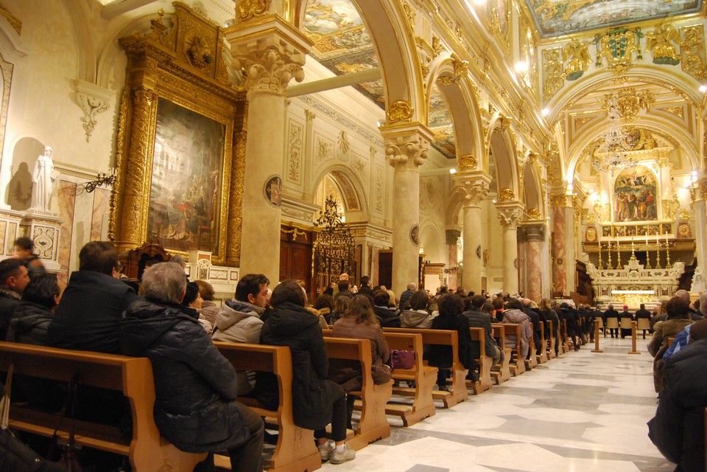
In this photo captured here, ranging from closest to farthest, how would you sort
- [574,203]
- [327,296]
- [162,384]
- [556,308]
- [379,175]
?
[162,384] < [327,296] < [556,308] < [379,175] < [574,203]

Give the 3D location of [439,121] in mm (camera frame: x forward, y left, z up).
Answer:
(21047, -3338, 4456)

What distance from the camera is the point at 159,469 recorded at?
2613 millimetres

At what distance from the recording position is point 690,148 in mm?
24531

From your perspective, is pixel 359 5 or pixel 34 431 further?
pixel 359 5

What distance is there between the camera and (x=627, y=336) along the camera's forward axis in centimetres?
2056

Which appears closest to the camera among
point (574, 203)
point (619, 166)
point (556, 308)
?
point (556, 308)

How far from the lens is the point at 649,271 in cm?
2723

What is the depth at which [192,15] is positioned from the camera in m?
11.6

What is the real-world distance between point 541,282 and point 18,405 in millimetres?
19931

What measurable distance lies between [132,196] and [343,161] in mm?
8464

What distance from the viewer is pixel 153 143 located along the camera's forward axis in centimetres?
1072

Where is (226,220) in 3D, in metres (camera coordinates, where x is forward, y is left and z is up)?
(12.49, 2.93, 0.37)

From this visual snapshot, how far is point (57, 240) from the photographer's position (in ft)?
29.2

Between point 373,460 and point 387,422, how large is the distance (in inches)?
35.1

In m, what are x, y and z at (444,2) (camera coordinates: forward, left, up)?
(12.20, -2.05, 5.26)

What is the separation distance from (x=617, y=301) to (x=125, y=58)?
23.2 meters

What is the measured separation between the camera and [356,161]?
59.7 ft

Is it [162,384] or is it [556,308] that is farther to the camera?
[556,308]

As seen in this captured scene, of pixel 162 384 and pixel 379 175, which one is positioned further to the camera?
pixel 379 175

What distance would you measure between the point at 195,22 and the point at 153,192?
3.93m

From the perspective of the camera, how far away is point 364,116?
18.8 m

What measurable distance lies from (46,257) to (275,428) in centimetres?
604
